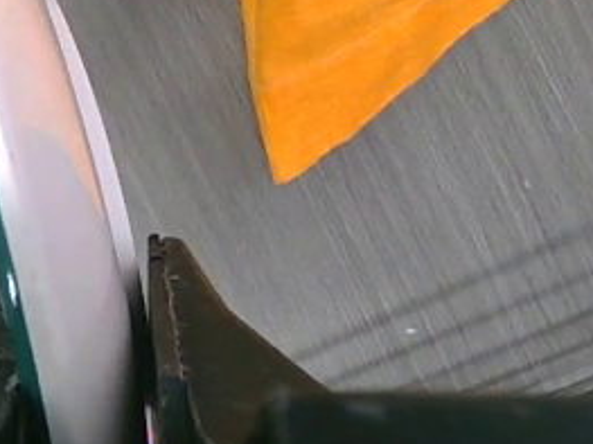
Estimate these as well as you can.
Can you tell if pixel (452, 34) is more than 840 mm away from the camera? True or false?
False.
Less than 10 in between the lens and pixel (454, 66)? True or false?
False.
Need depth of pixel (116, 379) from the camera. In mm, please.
98 mm from the camera.
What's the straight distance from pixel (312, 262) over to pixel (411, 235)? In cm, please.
roughly 5.0 cm
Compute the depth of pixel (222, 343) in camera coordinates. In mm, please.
It's 97 mm away.
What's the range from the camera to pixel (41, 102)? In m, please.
I'd estimate 0.092 m.
